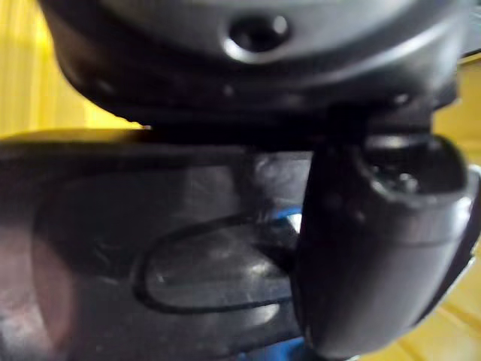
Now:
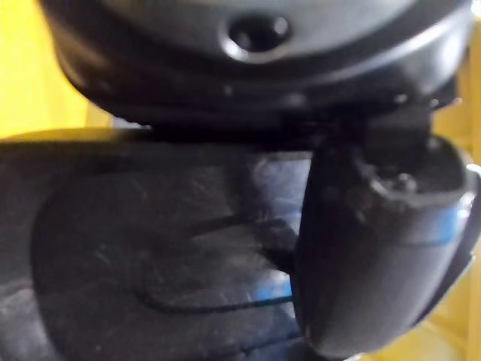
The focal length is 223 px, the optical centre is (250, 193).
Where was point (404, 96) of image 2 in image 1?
on the gripper
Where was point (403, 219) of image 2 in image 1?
on the gripper
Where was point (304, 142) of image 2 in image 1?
on the gripper
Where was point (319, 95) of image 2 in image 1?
on the gripper
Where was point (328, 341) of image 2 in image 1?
on the gripper
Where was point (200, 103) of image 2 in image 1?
on the gripper
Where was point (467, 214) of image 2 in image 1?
on the gripper
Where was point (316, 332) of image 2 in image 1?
on the gripper
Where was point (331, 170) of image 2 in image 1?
on the gripper
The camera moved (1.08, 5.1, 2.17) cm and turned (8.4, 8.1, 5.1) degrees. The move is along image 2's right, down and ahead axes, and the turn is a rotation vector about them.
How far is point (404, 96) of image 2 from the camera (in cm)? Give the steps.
Match in image 1: it moves with the camera, so can't triangulate
Depth ≈ 4.9 cm
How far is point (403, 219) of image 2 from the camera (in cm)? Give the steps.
Match in image 1: it moves with the camera, so can't triangulate
Depth ≈ 4.3 cm
